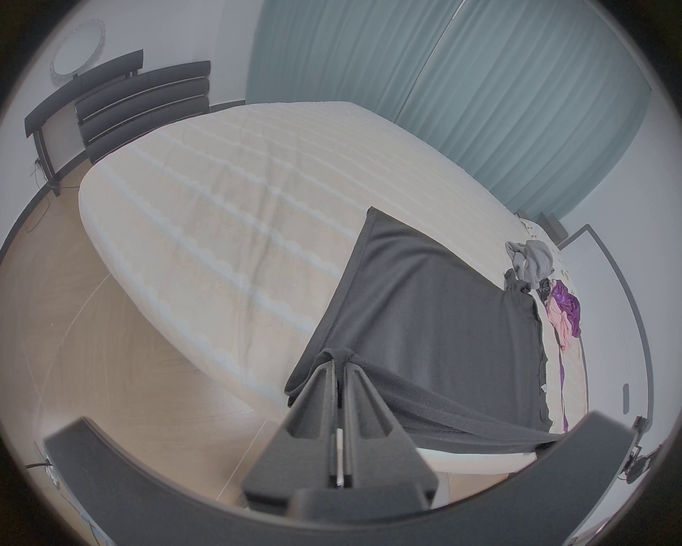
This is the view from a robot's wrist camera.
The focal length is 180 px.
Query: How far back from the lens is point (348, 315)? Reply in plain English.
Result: From the viewpoint of this photo, point (348, 315) is 208 mm away.
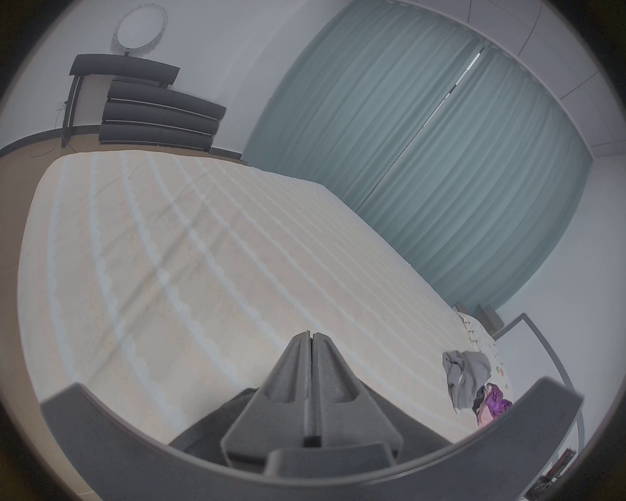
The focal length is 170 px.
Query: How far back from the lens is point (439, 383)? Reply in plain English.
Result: From the viewpoint of this photo, point (439, 383) is 322 mm away.
